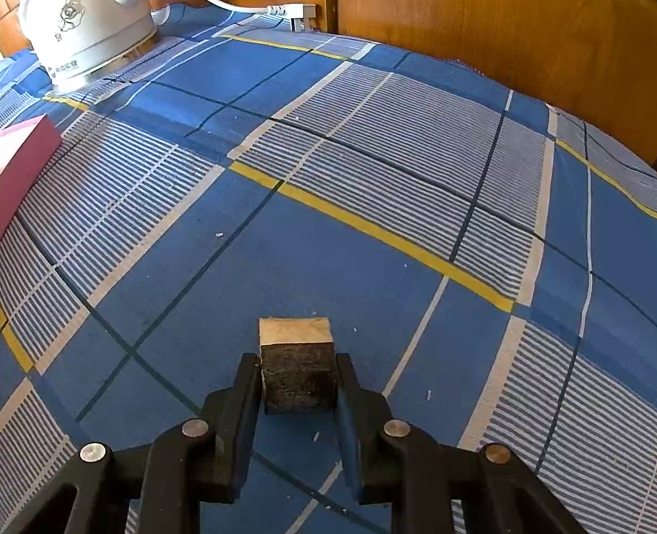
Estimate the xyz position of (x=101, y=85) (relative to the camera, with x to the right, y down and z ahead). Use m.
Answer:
(-0.225, -0.188, 0.252)

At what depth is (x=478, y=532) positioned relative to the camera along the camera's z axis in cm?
5.1

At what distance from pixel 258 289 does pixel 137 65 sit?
31.2 centimetres

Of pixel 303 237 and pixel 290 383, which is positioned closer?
pixel 290 383

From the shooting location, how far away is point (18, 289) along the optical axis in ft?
0.443

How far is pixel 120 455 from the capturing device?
2.42 inches

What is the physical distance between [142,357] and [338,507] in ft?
0.325

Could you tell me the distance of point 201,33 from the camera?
1.031 ft

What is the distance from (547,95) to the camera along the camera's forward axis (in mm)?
251

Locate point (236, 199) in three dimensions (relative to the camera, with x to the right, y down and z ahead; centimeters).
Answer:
(-4.7, -3.5, 17.0)

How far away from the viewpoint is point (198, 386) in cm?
12.1

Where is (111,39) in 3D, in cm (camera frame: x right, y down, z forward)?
(-22.2, -24.7, 24.6)

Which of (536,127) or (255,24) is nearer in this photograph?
(536,127)

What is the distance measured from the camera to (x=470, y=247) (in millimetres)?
157

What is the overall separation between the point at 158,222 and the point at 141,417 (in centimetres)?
10.0

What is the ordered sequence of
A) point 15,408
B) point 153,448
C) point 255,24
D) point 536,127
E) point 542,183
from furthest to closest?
point 255,24, point 536,127, point 542,183, point 15,408, point 153,448

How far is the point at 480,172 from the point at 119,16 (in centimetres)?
37.4

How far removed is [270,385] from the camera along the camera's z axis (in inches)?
3.99

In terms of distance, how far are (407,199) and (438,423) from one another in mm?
109

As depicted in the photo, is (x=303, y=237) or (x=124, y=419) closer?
(x=124, y=419)

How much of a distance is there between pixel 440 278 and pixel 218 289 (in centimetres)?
9.9

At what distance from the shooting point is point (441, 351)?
0.431 ft

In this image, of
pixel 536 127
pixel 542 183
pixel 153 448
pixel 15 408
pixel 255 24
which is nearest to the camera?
pixel 153 448
